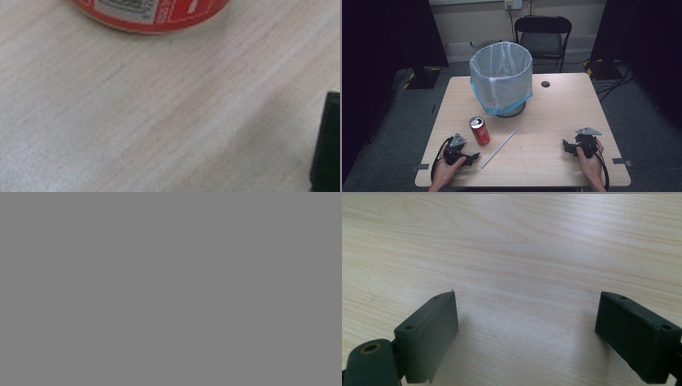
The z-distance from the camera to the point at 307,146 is 0.113m.
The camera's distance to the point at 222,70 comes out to 0.118m.
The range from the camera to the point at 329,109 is 0.090m.
